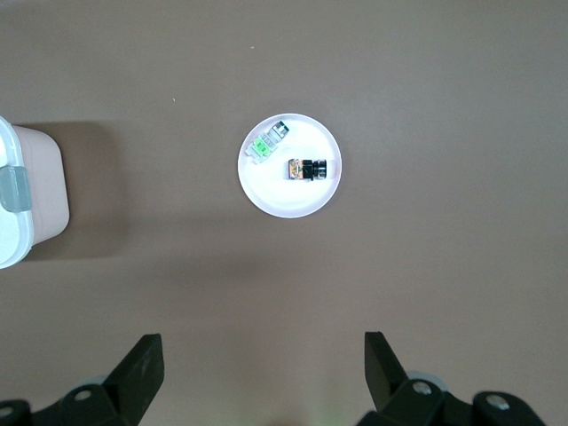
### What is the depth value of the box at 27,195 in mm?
It's about 501 millimetres away.

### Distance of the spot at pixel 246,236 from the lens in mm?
It's roughly 647 millimetres from the lens.

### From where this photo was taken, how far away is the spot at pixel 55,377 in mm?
Roughly 700 millimetres.

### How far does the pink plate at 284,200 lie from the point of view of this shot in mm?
Roughly 633 millimetres from the viewpoint.

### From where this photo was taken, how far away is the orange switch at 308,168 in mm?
612 millimetres.

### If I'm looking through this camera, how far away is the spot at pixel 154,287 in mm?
Estimated at 666 millimetres.

